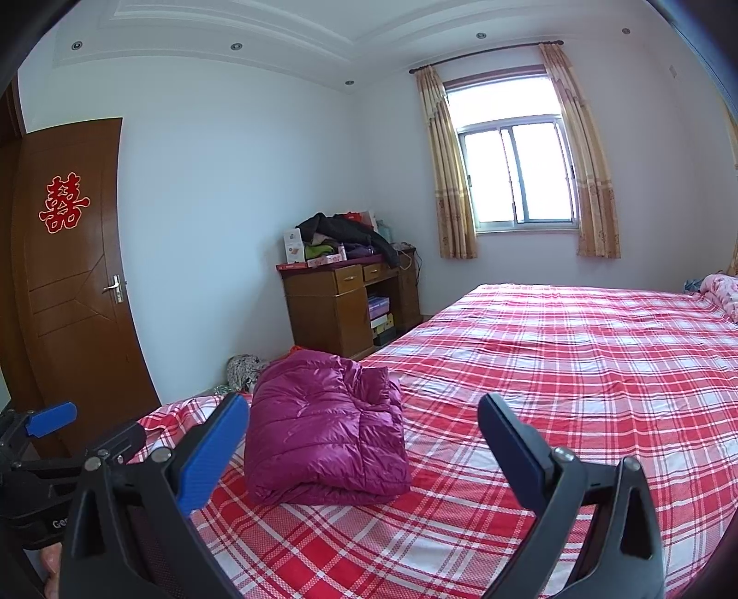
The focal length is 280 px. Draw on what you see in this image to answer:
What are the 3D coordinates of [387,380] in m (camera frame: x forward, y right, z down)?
(0.461, 0.043, 0.110)

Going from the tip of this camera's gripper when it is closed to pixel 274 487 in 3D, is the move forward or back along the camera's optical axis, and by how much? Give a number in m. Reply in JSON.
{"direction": "forward", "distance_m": 0.141}

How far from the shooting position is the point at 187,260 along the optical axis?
62.57 inches

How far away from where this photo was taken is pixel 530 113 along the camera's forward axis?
159.1 centimetres

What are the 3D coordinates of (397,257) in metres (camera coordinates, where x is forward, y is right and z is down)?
(2.246, 0.295, -0.457)

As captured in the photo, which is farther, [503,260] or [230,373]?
[503,260]

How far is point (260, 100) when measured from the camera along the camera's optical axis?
1.784m

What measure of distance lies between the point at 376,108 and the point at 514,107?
1441 mm

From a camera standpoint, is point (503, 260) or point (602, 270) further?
point (503, 260)

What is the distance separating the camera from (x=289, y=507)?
0.281 metres

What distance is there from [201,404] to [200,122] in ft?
6.670

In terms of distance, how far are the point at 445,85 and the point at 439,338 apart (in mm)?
2500

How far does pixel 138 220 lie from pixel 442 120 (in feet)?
8.148

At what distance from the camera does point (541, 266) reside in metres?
1.943

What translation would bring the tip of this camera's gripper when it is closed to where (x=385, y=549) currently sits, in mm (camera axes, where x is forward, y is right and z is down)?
(105, 26, 226)

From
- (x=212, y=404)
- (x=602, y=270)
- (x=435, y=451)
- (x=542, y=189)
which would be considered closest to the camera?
(x=435, y=451)

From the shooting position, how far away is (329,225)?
2102 mm

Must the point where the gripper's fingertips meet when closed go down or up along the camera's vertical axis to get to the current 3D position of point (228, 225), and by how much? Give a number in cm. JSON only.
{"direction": "up", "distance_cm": 67.0}

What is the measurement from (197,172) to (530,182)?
256.3cm

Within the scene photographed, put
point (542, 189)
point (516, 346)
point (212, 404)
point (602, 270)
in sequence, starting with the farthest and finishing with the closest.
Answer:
point (542, 189), point (602, 270), point (516, 346), point (212, 404)

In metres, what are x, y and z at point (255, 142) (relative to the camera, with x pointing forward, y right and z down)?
(1.841, -0.842, -1.377)

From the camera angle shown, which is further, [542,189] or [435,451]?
[542,189]

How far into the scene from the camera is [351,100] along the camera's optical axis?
2529 mm

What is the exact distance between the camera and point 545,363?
56.1cm

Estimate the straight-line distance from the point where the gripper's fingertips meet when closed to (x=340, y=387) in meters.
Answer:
0.337

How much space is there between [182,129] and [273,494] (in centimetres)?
221.1

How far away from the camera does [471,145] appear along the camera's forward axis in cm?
206.6
